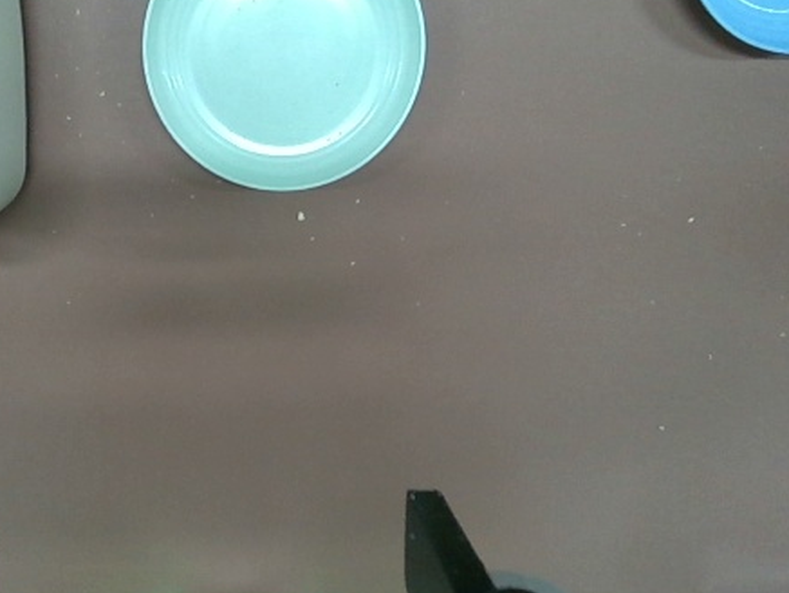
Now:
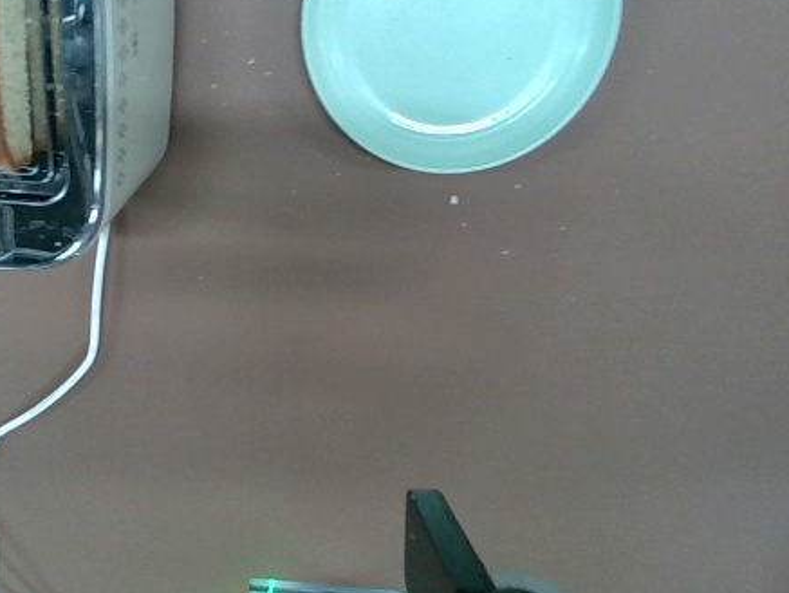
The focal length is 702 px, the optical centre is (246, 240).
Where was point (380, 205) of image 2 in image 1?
[233, 224]
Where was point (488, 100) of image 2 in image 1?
[322, 122]
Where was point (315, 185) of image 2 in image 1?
[171, 208]
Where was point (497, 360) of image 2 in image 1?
[356, 366]
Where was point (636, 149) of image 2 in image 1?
[459, 162]
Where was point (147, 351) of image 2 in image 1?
[21, 378]
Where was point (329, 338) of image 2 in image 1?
[197, 355]
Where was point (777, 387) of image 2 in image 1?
[605, 375]
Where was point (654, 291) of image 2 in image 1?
[489, 293]
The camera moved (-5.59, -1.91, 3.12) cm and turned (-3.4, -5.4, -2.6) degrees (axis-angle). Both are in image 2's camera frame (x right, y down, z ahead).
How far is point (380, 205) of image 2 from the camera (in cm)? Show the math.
In image 1: (233, 224)
Lens distortion: small
Without the rotation = (233, 224) rotated by (3.4, 5.4, 2.6) degrees = (301, 183)
Parallax in x = 301 − 380 = -79 px
Pixels from centre = 301 − 246 = 55 px
Depth = (focal length × move right − pixels from centre × move ahead) ÷ parallax = (702 × (-5.59) − 55 × 3.12) ÷ (-79) = (-3924.18 − 171.6) ÷ (-79) = -4095.78 ÷ (-79) = 51.8 cm
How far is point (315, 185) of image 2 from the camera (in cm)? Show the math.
In image 1: (171, 208)
Lens distortion: small
Without the rotation = (171, 208) rotated by (3.4, 5.4, 2.6) degrees = (240, 164)
Parallax in x = 240 − 315 = -75 px
Pixels from centre = 240 − 246 = -6 px
Depth = (focal length × move right − pixels from centre × move ahead) ÷ parallax = (702 × (-5.59) − (-6) × 3.12) ÷ (-75) = (-3924.18 − (-18.72)) ÷ (-75) = -3905.46 ÷ (-75) = 52.1 cm
